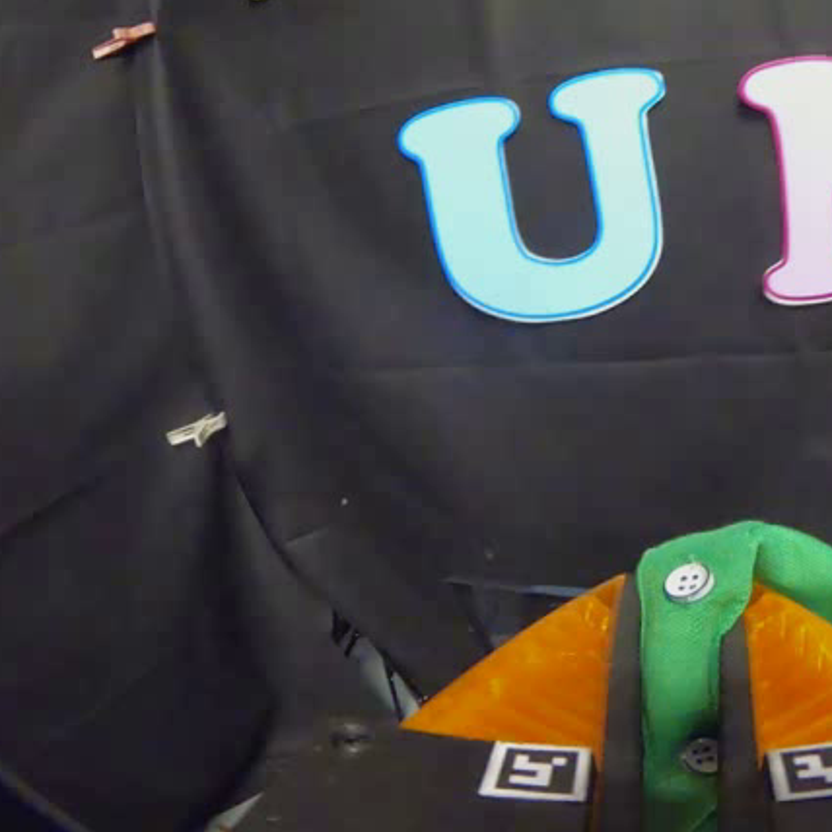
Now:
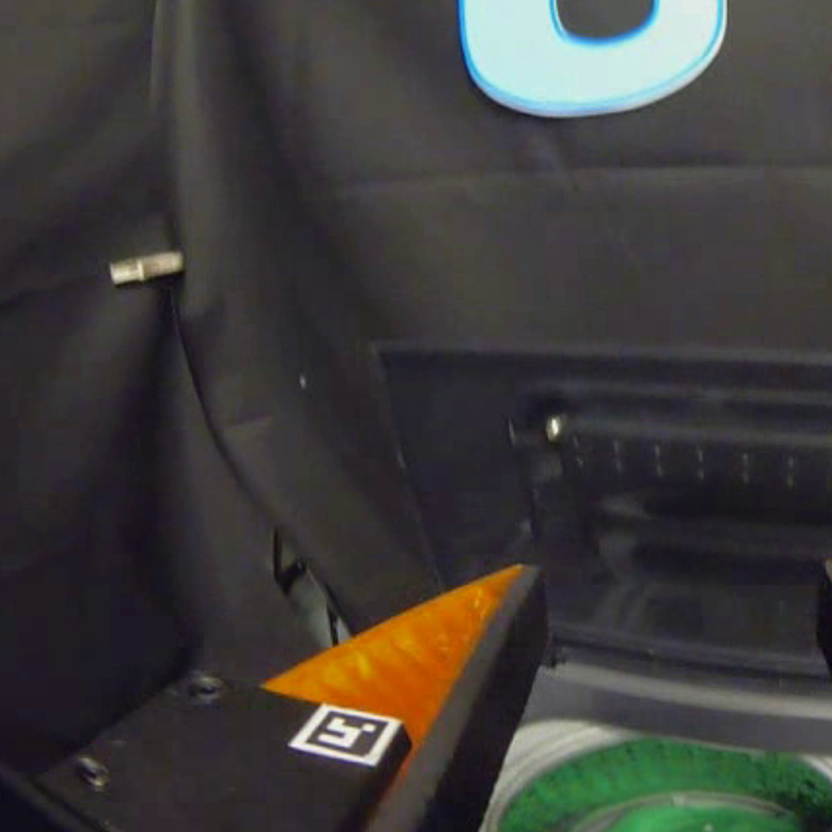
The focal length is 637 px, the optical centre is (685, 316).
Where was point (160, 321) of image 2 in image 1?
[216, 468]
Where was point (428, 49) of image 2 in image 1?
[410, 255]
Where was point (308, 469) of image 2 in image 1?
[359, 569]
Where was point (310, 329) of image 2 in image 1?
[348, 470]
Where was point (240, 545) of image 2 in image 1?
[306, 628]
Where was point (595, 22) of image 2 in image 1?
[551, 242]
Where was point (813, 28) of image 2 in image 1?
[736, 235]
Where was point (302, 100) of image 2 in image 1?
[306, 291]
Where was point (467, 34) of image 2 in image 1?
[443, 249]
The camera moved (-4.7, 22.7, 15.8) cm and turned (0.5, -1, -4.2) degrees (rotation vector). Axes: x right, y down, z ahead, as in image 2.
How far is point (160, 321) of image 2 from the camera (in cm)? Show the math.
Same point in image 1: (216, 468)
Lens distortion: too large to triangulate
Estimated depth ≈ 66.0 cm
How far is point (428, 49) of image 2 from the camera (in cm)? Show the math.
Same point in image 1: (410, 255)
Lens distortion: too large to triangulate
Estimated depth ≈ 58.9 cm
